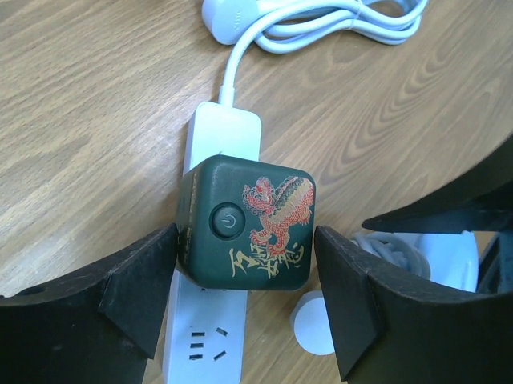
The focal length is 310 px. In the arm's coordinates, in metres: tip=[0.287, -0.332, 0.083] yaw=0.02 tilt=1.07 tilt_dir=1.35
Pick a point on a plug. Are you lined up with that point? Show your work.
Plug: pixel (249, 224)
Going straight down, the gripper lands at: (246, 230)
Error right in the picture ≈ -0.006 m
Error up in the picture ≈ 0.002 m
Picture right, in the arm's axes = (cos(yaw), sin(yaw)) = (cos(0.02), sin(0.02)) = (1.000, 0.020)
Picture up, in the arm's axes = (-sin(yaw), cos(yaw)) = (-0.020, 1.000)
Move = error right * picture right + error up * picture up = -0.006 * (1.000, 0.020) + 0.002 * (-0.020, 1.000) = (-0.006, 0.002) m
Goal = tip + move = (0.287, -0.332) + (-0.006, 0.002) = (0.281, -0.330) m
Length of the move = sqrt((-0.006)^2 + 0.002^2) = 0.006 m
Lined up (within 0.02 m)? 0.006 < 0.02, so yes
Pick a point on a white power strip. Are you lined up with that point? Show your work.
White power strip: pixel (204, 352)
Going straight down, the gripper lands at: (246, 230)
Error right in the picture ≈ -0.008 m
Error up in the picture ≈ -0.069 m
Picture right, in the arm's axes = (cos(yaw), sin(yaw)) = (cos(0.02), sin(0.02)) = (1.000, 0.020)
Picture up, in the arm's axes = (-sin(yaw), cos(yaw)) = (-0.020, 1.000)
Move = error right * picture right + error up * picture up = -0.008 * (1.000, 0.020) + (-0.069) * (-0.020, 1.000) = (-0.007, -0.069) m
Goal = tip + move = (0.287, -0.332) + (-0.007, -0.069) = (0.280, -0.401) m
Length of the move = sqrt((-0.007)^2 + (-0.069)^2) = 0.069 m
Lined up (within 0.02 m)? 0.069 >= 0.02, so no
